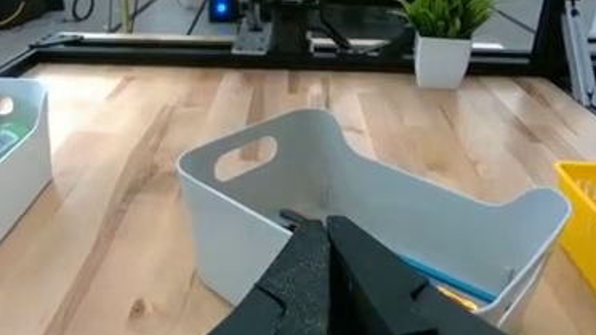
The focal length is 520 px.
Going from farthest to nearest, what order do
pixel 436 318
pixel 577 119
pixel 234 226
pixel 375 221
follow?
pixel 577 119, pixel 375 221, pixel 234 226, pixel 436 318

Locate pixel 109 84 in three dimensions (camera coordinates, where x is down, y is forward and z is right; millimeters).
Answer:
(-107, 654, -243)

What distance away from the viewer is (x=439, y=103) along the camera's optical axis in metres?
0.639

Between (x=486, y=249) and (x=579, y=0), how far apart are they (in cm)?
54.0

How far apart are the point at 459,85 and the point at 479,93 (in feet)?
0.107

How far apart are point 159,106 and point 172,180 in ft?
0.577

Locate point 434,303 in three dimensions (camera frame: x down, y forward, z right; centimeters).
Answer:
(1.8, 6.9, 1.8)

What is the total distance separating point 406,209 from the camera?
0.366m

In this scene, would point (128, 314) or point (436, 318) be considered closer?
point (436, 318)

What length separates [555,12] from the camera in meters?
0.706

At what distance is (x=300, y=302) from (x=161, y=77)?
659 millimetres

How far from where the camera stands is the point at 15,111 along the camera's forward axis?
1.359ft

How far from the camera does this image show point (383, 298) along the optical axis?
71mm

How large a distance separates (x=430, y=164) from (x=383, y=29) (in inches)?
14.70

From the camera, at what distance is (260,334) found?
6.2 centimetres

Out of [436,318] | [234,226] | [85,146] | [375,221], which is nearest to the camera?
[436,318]

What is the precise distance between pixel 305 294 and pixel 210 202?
0.696ft

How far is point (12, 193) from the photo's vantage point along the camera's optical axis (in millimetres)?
357

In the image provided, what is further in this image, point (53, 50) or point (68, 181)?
point (53, 50)

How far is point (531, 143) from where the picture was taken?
548mm

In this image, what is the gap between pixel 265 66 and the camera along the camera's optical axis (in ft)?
2.404

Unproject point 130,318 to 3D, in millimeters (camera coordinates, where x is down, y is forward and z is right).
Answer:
(88, 302, -98)
